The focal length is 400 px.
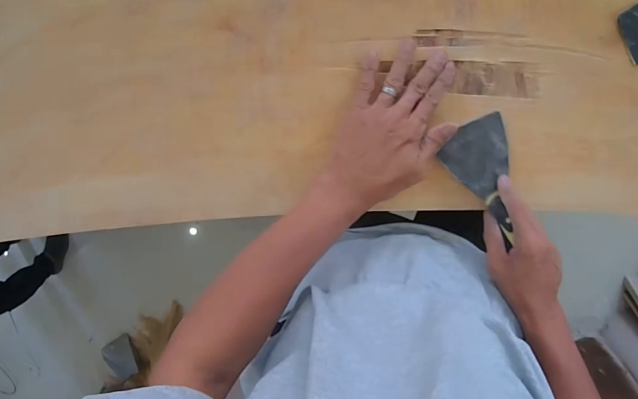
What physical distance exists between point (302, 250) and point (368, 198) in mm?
92

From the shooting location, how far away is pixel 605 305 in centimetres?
136.0

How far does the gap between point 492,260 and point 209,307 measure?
314mm

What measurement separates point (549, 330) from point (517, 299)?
55 millimetres

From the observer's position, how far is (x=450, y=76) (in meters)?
0.415

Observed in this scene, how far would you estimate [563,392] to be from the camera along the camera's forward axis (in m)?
0.344

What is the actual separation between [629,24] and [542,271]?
1.145ft

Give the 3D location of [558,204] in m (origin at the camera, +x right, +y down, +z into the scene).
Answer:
(0.314, -0.003, 0.460)

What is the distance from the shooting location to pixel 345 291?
0.392 metres

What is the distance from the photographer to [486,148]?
439 mm

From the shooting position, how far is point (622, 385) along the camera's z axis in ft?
3.556

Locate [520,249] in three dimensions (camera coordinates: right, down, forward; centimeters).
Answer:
(22.0, 5.1, 39.5)

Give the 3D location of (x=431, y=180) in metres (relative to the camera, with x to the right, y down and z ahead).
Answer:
(0.130, -0.024, 0.451)

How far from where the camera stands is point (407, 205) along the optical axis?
0.465 metres

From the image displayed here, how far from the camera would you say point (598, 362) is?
4.212 ft

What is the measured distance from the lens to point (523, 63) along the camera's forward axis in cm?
40.8
